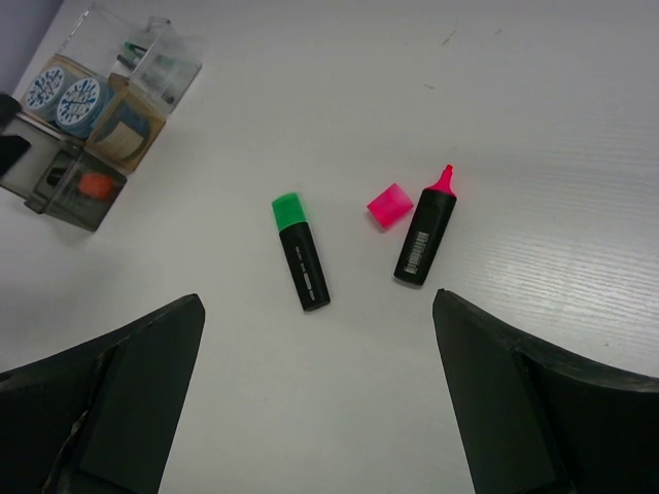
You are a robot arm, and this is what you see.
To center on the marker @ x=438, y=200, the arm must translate right.
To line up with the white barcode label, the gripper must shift right.
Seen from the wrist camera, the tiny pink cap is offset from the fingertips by 55 mm right.
